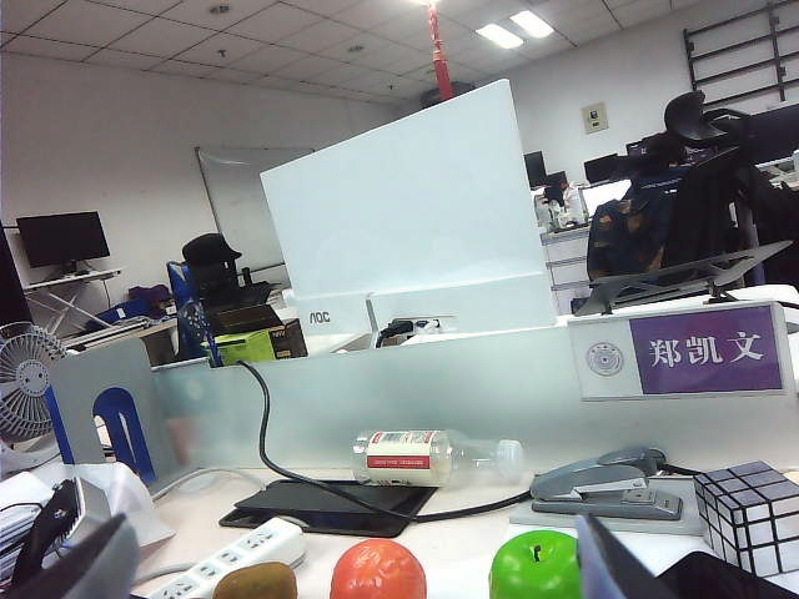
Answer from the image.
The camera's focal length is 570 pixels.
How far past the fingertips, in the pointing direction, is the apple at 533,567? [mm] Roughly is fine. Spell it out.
One hundred sixty-seven millimetres.
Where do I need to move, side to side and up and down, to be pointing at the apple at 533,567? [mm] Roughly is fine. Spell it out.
Eighty-nine millimetres to the right / two hundred sixty-five millimetres down.
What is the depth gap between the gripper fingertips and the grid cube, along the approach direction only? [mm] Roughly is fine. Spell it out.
Two hundred fifteen millimetres.
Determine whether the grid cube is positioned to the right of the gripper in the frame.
Yes.
